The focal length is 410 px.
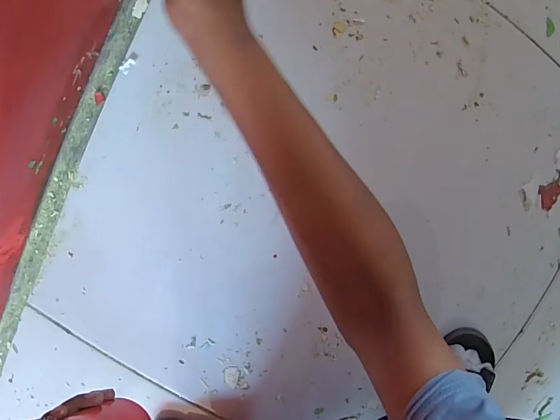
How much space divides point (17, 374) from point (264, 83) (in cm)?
55.7

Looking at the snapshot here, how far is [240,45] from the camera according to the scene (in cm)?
22.4

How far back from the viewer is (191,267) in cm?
45.0

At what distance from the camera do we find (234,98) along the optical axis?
24.5cm

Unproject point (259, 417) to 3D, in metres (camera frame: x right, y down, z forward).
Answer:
(-0.010, 0.273, 0.500)

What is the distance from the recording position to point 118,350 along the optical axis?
1.560 ft

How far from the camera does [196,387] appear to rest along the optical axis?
1.603 ft

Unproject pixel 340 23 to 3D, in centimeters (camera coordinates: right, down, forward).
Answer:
(7.4, -18.7, 39.5)

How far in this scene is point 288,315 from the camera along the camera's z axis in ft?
1.53

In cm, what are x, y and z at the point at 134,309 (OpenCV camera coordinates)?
(-17.0, 12.2, 46.4)

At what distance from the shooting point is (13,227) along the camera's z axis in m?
0.38

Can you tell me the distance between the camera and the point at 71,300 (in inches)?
18.11

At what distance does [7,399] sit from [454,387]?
63.5 cm

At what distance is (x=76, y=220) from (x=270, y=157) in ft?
0.97

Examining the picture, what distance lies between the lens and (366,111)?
414mm
